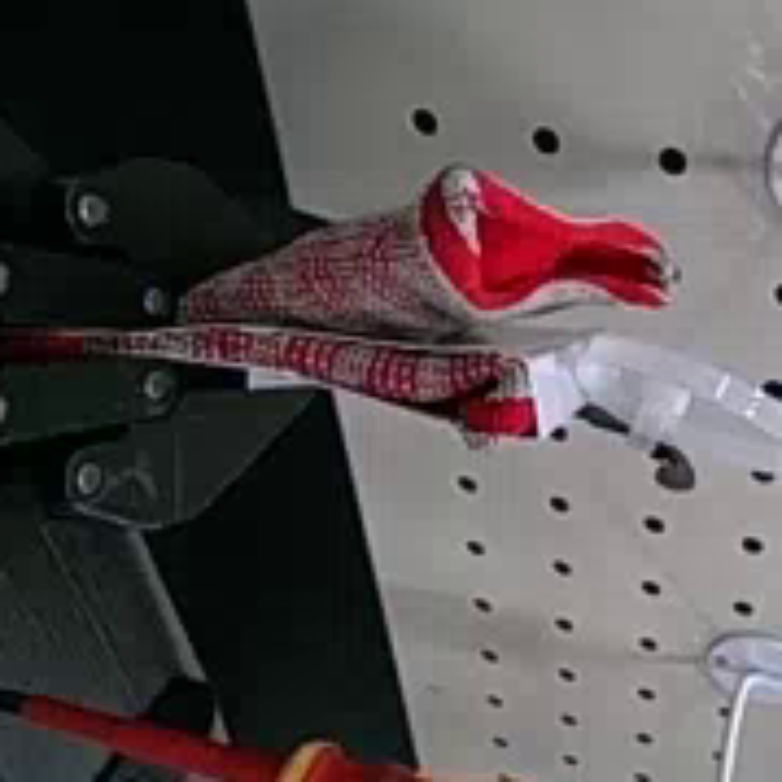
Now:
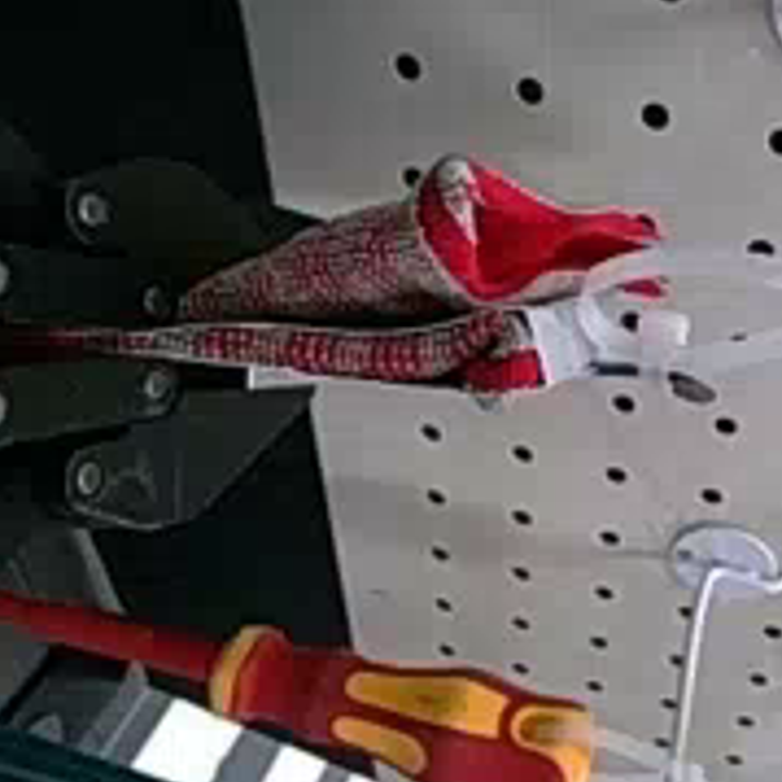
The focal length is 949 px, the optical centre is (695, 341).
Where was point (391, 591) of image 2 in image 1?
[444, 688]
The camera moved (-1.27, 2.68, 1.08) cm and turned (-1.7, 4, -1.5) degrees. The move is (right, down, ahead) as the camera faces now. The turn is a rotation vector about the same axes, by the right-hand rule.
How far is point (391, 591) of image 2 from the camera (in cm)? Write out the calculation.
Same point in image 1: (444, 688)
Lens distortion: small
Without the rotation = (444, 688) rotated by (1.7, -4, 1.5) degrees = (366, 656)
Disparity in y = 656 − 591 = 65 px
Pixels from centre = 656 − 341 = 315 px
Depth = (focal length × move down − pixels from centre × move ahead) ÷ disparity = (949 × 2.68 − 315 × 1.08) ÷ 65 = (2543.32 − 340.2) ÷ 65 = 2203.12 ÷ 65 = 33.9 cm
